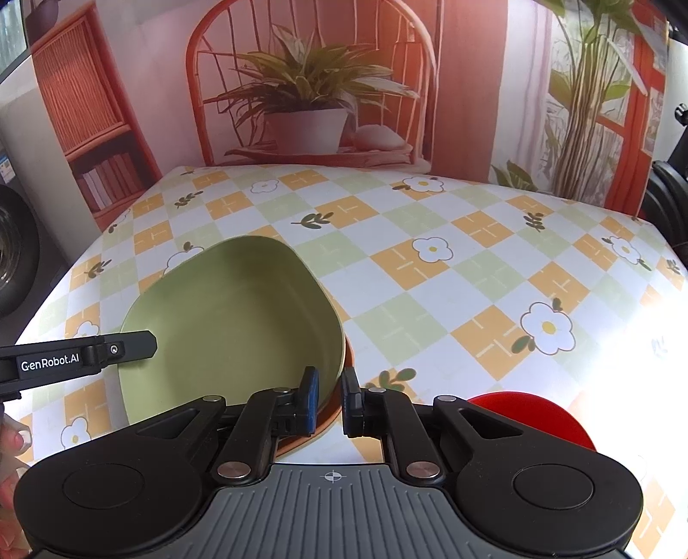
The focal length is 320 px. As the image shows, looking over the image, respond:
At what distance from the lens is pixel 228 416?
0.280ft

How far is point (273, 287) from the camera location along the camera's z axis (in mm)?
190

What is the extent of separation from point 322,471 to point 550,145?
2.055 feet

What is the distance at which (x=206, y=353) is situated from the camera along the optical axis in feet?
0.597

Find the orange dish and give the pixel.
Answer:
[327, 415]

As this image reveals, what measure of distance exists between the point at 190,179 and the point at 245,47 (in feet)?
0.786

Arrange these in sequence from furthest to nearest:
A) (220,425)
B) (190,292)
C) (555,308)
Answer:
(555,308), (190,292), (220,425)

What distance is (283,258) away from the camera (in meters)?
0.184

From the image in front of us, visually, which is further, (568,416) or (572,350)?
(572,350)

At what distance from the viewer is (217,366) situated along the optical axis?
177 mm

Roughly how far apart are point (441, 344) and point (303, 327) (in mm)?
120

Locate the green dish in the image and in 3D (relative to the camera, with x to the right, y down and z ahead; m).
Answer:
(232, 318), at (-0.059, 0.011, 0.190)

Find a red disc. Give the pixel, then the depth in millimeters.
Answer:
(538, 413), 139 millimeters

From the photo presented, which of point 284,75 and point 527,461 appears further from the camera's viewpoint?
point 284,75

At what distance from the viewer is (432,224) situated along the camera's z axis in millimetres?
336

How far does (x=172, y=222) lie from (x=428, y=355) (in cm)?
35.7

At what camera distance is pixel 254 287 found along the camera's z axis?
0.196m

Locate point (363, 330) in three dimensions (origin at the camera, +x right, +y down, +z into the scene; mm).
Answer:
(27, 23, 251)

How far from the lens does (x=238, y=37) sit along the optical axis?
35.3 centimetres

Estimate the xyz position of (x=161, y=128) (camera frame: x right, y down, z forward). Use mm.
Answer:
(-313, -322, 482)
